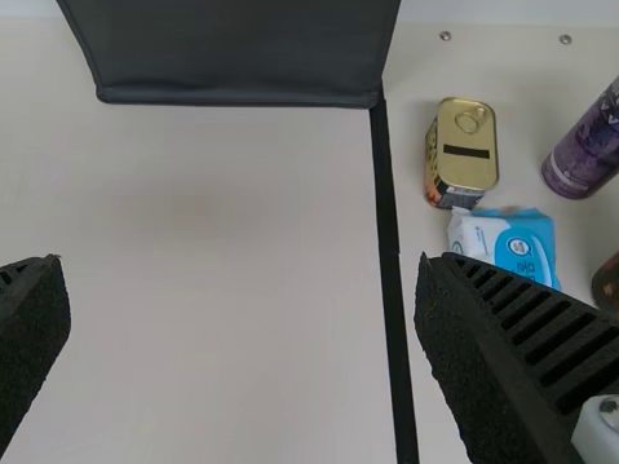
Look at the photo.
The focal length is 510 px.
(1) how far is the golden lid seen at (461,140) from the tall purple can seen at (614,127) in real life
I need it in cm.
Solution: 12.2 centimeters
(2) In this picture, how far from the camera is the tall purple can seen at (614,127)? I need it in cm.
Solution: 43.2 centimeters
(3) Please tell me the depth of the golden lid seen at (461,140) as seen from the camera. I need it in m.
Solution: 0.486 meters
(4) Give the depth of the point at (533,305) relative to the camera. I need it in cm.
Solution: 9.3 centimeters
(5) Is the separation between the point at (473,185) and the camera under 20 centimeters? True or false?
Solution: false
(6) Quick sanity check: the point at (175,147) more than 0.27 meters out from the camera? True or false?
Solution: true
